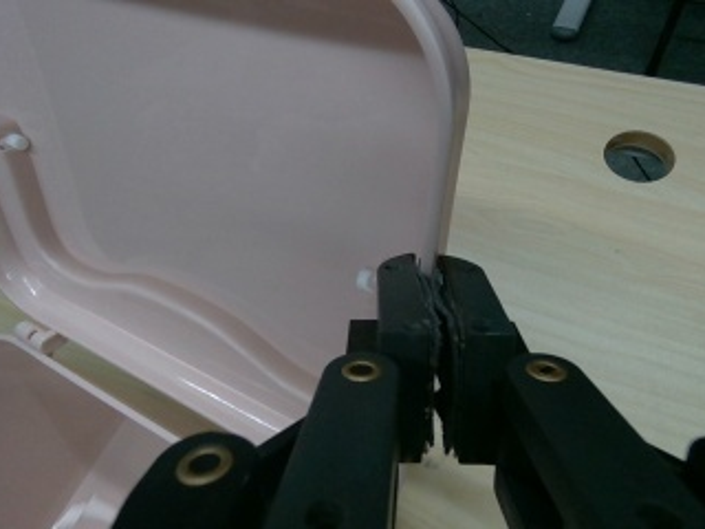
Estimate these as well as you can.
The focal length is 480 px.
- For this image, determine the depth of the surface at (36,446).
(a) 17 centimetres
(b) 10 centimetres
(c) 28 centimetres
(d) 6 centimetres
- (c) 28 centimetres
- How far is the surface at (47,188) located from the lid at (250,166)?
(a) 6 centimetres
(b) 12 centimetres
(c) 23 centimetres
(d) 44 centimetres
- (b) 12 centimetres
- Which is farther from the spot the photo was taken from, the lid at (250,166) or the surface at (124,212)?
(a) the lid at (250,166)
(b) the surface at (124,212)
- (b) the surface at (124,212)
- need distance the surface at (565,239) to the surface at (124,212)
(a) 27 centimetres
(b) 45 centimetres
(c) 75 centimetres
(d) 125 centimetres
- (a) 27 centimetres
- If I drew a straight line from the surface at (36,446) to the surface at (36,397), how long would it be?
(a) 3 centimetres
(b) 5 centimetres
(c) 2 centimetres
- (a) 3 centimetres
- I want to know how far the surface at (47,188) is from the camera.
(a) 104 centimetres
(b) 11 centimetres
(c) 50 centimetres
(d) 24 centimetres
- (d) 24 centimetres
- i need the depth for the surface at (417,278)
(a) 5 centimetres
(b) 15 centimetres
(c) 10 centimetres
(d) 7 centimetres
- (c) 10 centimetres
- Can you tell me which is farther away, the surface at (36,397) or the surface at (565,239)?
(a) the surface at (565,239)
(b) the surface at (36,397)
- (a) the surface at (565,239)
